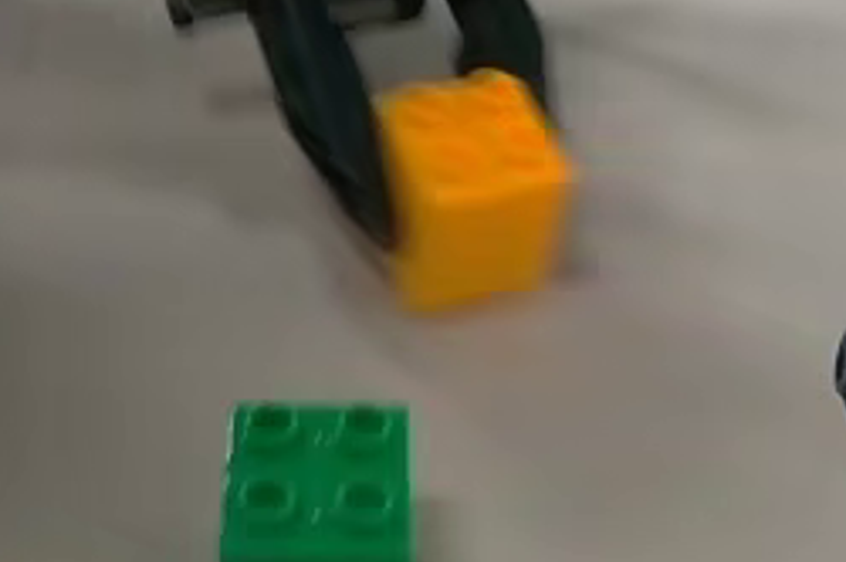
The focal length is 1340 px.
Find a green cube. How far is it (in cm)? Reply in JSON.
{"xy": [316, 499], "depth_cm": 20.8}
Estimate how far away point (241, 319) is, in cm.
28.7
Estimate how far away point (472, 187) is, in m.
0.262
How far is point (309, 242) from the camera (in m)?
0.303
